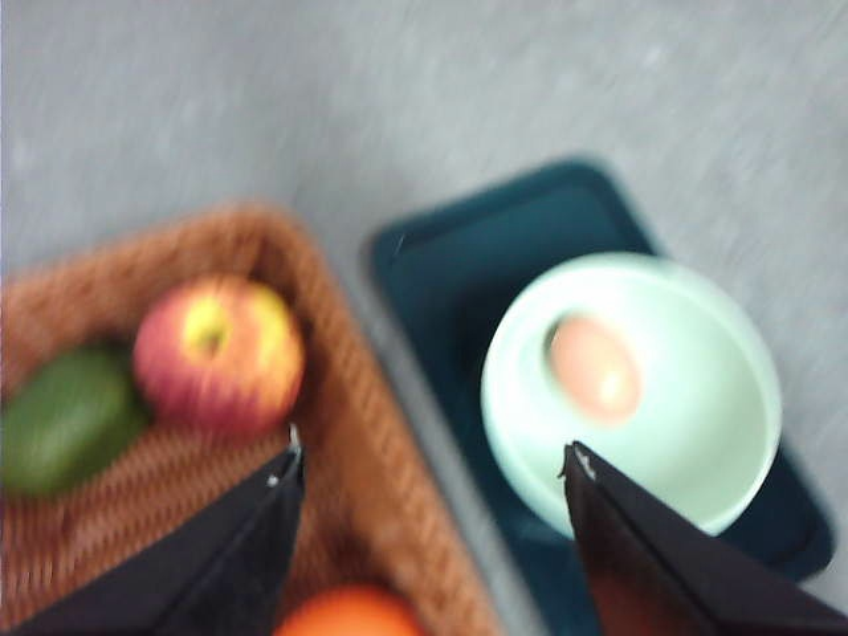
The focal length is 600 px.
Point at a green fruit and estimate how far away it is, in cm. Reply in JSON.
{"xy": [65, 416], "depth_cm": 25.9}
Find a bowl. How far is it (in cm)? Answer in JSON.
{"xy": [701, 411], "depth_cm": 31.7}
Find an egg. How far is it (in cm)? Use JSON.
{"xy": [594, 369], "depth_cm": 33.0}
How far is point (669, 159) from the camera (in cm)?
39.5
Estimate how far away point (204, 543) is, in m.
0.088
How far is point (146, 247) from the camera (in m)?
0.284
